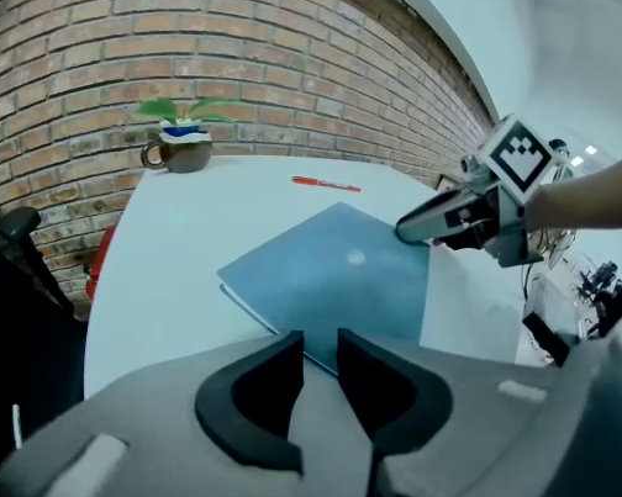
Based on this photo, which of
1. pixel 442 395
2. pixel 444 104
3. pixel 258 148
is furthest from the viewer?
pixel 444 104

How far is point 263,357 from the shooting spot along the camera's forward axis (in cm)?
7.3

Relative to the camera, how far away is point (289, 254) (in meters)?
0.162

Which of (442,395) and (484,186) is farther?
(484,186)

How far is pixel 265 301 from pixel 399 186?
1.607ft

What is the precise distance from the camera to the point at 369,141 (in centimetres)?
71.7

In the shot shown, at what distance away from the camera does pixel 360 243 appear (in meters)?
0.204

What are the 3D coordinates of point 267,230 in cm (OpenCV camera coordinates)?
(-4.9, -2.0, 20.5)

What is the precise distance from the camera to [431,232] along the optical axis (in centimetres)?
19.1

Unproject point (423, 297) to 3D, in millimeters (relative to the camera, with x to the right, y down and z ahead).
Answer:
(108, 49, 160)

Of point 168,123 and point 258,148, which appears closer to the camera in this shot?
point 168,123

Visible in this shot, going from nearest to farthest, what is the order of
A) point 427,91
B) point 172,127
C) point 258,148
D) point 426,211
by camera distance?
1. point 426,211
2. point 172,127
3. point 258,148
4. point 427,91

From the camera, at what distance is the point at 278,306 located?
137 mm

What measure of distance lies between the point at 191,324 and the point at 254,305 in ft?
0.148

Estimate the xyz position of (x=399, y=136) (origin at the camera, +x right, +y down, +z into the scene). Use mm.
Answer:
(435, -559, 777)

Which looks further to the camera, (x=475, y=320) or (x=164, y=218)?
(x=164, y=218)

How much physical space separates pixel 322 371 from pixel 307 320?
3.6 centimetres

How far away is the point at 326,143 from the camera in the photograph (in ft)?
2.081

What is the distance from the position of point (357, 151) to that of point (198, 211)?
720 millimetres

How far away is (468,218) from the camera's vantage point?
0.161m

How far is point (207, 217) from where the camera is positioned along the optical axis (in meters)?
0.203

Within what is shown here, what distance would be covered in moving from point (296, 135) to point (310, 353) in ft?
2.084

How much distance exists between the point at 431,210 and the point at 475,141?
6.453 ft
